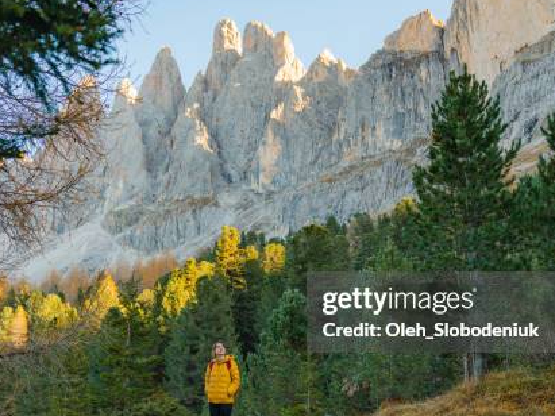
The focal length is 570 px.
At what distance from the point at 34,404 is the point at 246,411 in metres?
13.5

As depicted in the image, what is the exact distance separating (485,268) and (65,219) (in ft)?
52.3

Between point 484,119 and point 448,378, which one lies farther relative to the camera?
point 448,378

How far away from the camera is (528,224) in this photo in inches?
762

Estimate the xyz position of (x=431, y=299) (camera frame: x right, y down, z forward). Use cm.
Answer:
(561, 335, 2145)

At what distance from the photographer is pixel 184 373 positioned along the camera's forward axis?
124 ft

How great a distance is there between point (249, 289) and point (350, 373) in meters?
19.4

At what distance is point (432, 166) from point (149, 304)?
4005cm

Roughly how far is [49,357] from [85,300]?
34.1 inches

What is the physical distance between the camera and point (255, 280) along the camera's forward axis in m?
51.0

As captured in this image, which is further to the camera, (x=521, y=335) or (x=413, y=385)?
(x=413, y=385)

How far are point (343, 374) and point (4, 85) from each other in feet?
101

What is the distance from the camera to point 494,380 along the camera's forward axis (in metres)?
15.4

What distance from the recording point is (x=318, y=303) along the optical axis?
111 ft

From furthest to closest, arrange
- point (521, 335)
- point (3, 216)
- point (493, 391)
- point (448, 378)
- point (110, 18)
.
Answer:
point (448, 378), point (521, 335), point (493, 391), point (3, 216), point (110, 18)

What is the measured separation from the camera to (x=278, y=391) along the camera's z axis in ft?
94.3

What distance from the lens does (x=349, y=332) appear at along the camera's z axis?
3265 centimetres

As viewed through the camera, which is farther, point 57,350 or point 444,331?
point 444,331

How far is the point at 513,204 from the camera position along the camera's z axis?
2000cm

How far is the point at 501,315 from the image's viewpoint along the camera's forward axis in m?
19.0

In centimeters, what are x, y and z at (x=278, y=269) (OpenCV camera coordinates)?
(8, 575, 5347)

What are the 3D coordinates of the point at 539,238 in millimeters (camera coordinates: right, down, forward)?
(8411, 993, 19182)

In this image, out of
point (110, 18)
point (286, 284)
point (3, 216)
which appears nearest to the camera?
point (110, 18)
